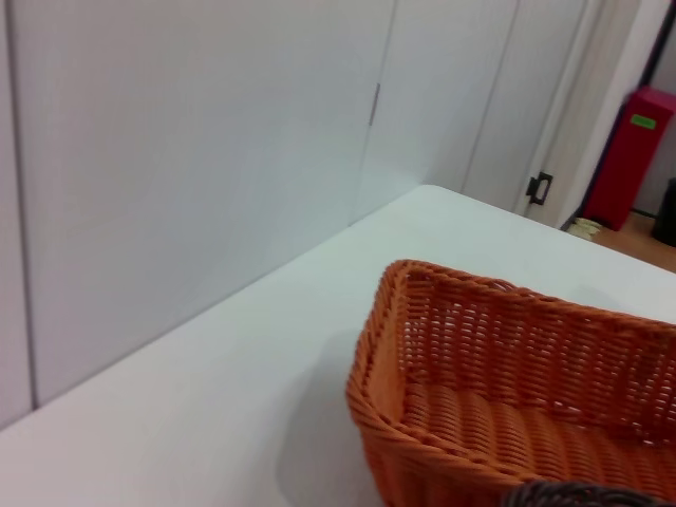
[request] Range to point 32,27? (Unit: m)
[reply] ~0.306 m
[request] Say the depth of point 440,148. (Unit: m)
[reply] ~0.929 m
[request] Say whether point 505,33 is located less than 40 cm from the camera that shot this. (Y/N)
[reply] N
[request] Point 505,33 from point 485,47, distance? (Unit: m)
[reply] ~0.074 m
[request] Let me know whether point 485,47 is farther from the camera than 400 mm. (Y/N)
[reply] Y
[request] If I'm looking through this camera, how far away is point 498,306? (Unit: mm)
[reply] ~494 mm
